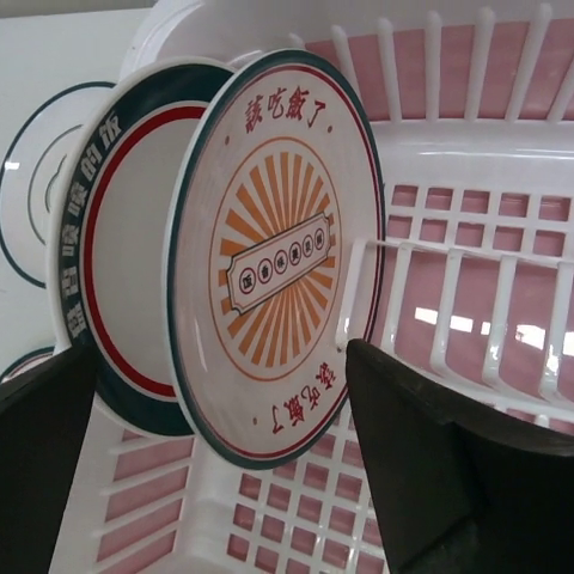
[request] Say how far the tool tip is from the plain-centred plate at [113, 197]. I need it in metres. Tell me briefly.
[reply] Approximately 0.085 m.
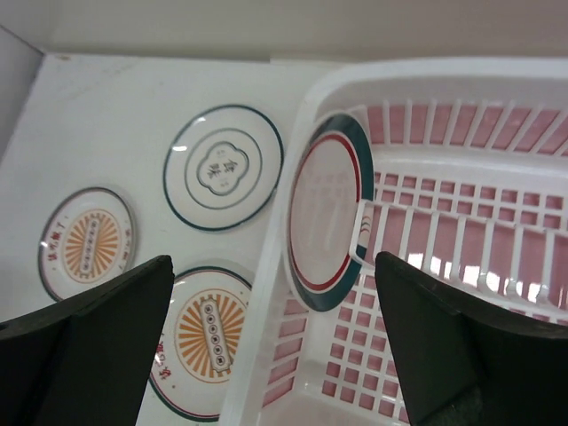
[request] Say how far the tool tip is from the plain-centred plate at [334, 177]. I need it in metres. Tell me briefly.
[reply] Approximately 0.215 m.
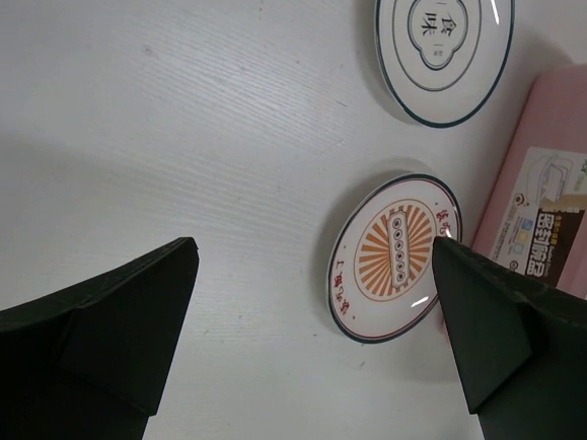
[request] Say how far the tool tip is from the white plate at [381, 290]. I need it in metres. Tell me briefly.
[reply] Approximately 0.277 m.
